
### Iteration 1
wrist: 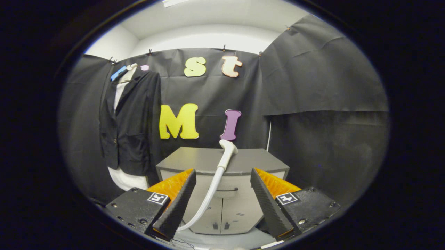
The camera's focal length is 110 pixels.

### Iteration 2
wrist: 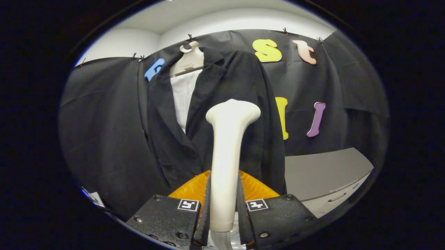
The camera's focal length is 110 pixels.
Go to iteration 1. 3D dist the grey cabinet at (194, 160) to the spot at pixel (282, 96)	657 millimetres
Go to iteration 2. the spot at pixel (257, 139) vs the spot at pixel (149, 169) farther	the spot at pixel (149, 169)
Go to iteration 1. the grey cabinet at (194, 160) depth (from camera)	475 millimetres
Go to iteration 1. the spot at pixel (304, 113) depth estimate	503 millimetres
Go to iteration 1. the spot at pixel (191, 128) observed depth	861 millimetres
